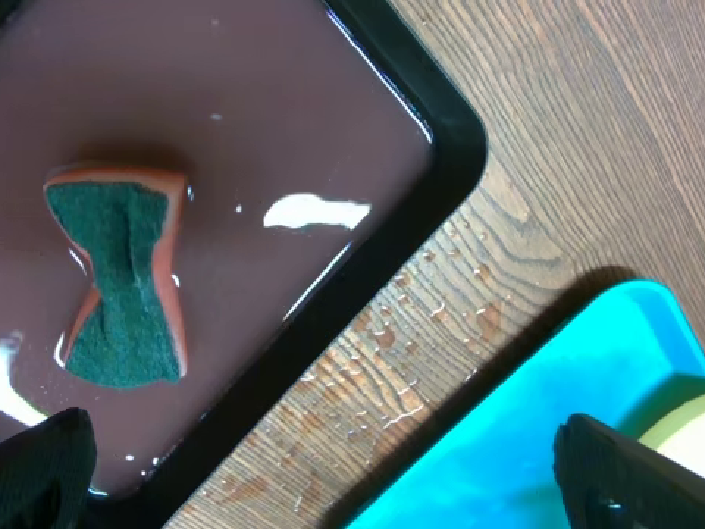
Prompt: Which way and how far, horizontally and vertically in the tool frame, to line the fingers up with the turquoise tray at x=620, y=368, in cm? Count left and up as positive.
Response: -20.6, -13.7

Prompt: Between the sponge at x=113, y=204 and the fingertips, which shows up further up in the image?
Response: the sponge at x=113, y=204

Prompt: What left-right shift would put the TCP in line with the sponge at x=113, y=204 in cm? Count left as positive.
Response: 8.2

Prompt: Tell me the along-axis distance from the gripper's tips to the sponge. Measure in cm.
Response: 10.5

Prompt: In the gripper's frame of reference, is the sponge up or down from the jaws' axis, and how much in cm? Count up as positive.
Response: 1.2

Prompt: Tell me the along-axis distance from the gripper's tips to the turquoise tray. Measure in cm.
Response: 19.5

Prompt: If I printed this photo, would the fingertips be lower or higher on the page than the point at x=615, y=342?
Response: lower

